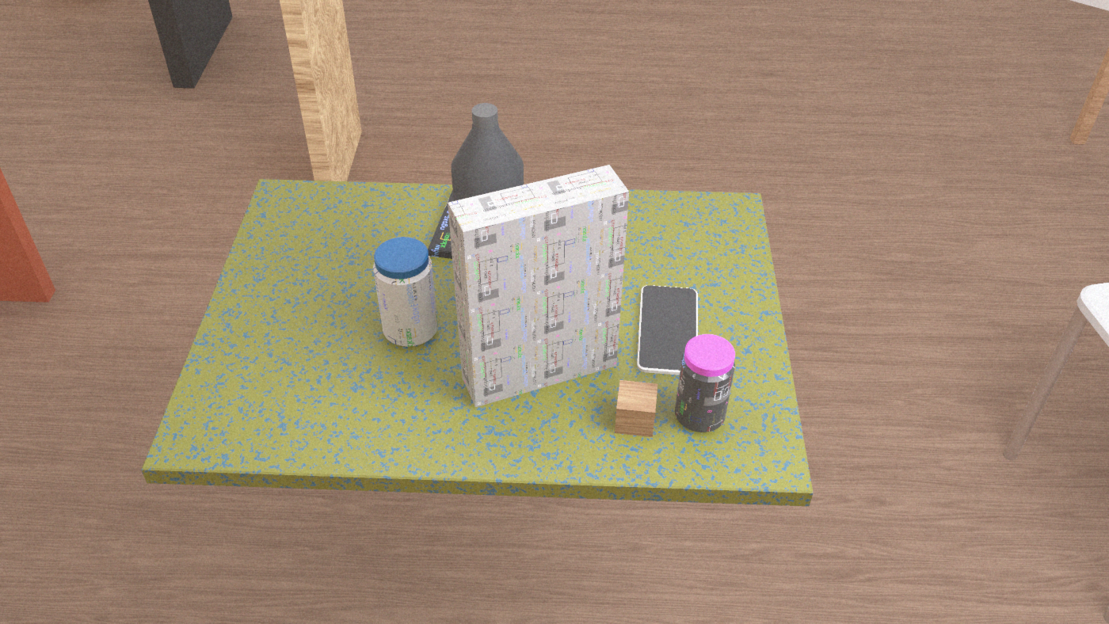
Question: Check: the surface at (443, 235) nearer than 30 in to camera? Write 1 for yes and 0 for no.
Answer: 0

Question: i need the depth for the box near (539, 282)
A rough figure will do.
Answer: 46 in

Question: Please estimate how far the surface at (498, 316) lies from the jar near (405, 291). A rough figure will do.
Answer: 6 in

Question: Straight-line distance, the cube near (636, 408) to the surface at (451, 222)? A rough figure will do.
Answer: 12 in

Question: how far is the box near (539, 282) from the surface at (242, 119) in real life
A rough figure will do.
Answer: 84 in

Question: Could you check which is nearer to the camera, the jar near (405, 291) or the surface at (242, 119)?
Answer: The jar near (405, 291)

